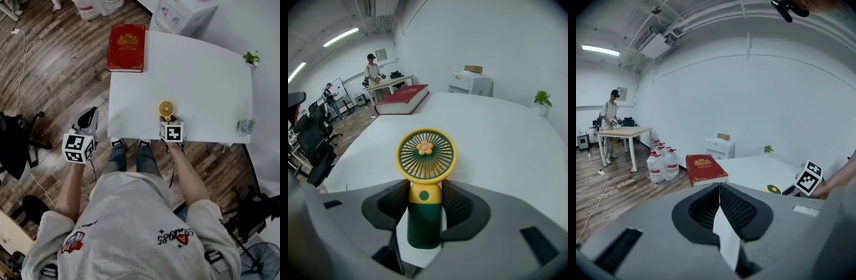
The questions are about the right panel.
> Which is the closer of the two, the spot at (677, 155) or the fan seen at (774, 189)?
Pretty sure it's the fan seen at (774, 189).
> Please tell me whether the spot at (658, 93) or the spot at (722, 135) is farther from the camera.
The spot at (658, 93), it's more distant.
> Range to the spot at (661, 154)?
Close to 4.4 ft.
> Could you check if the spot at (724, 89) is closer to the camera than 5 ft?
yes
